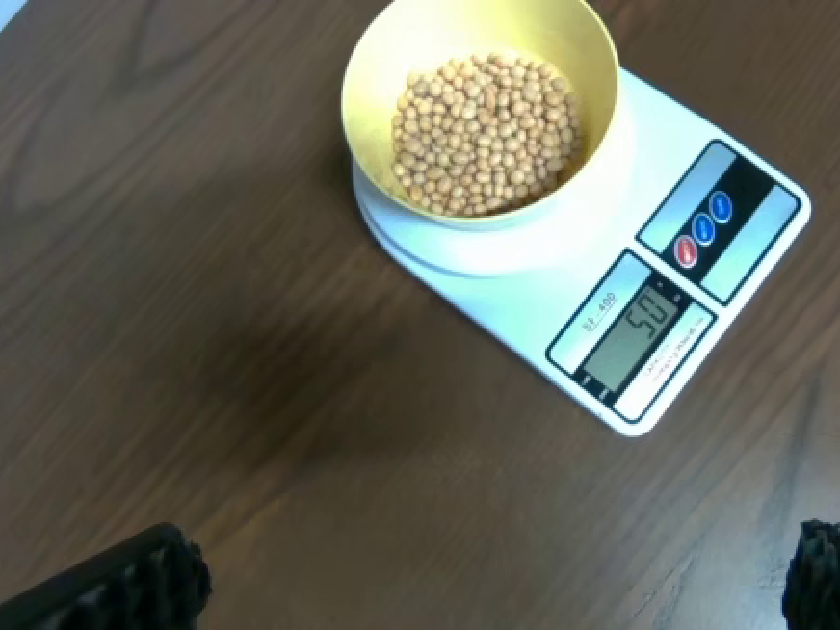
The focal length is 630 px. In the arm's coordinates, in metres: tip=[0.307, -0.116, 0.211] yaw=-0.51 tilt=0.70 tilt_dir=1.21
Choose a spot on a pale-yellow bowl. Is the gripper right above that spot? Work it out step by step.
Pale-yellow bowl: at (424, 31)
Going straight down, the gripper lands at: (552, 522)
Gap right in the picture ≈ -0.054 m
Gap up in the picture ≈ 0.221 m
Picture right, in the arm's axes = (cos(yaw), sin(yaw)) = (cos(-0.51), sin(-0.51)) = (0.873, -0.488)
Picture up, in the arm's axes = (-sin(yaw), cos(yaw)) = (0.488, 0.873)
Move = gap right × picture right + gap up × picture up = -0.054 × (0.873, -0.488) + 0.221 × (0.488, 0.873) = (0.061, 0.219) m
Goal = tip + move = (0.307, -0.116) + (0.061, 0.219) = (0.368, 0.103) m
Distance to move = √(0.061² + 0.219²) = 0.227 m
Lined up (within 0.02 m)? 0.227 ≥ 0.02, so no
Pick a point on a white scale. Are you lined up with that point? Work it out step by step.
White scale: at (607, 288)
Going straight down, the gripper lands at: (552, 522)
Gap right in the picture ≈ 0.029 m
Gap up in the picture ≈ 0.110 m
Picture right, in the arm's axes = (cos(yaw), sin(yaw)) = (cos(-0.51), sin(-0.51)) = (0.873, -0.488)
Picture up, in the arm's axes = (-sin(yaw), cos(yaw)) = (0.488, 0.873)
Move = gap right × picture right + gap up × picture up = 0.029 × (0.873, -0.488) + 0.110 × (0.488, 0.873) = (0.079, 0.082) m
Goal = tip + move = (0.307, -0.116) + (0.079, 0.082) = (0.386, -0.034) m
Distance to move = √(0.079² + 0.082²) = 0.114 m
Lined up (within 0.02 m)? 0.114 ≥ 0.02, so no
